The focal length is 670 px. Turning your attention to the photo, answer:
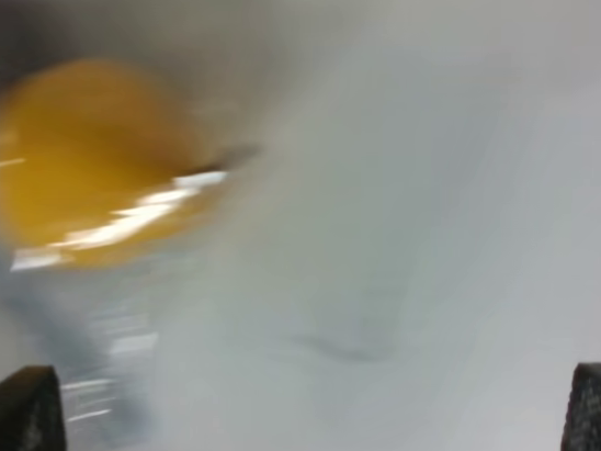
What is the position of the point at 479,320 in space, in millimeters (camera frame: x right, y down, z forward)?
(60, 32, 224)

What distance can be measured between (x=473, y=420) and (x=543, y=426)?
0.02 metres

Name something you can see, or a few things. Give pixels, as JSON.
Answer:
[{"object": "pear", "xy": [83, 162]}]

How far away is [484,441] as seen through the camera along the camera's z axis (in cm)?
23.7

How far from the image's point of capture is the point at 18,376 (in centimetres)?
11.4

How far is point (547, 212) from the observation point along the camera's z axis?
8.00 inches

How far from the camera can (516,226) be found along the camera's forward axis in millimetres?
209

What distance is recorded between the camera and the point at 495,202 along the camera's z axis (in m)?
0.21

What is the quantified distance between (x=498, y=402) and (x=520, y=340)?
0.084 ft

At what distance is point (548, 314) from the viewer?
0.21 meters

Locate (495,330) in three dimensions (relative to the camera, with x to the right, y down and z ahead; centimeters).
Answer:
(6.4, 3.5, 22.2)

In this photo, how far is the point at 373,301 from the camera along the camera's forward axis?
246mm

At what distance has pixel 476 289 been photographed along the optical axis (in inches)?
8.69
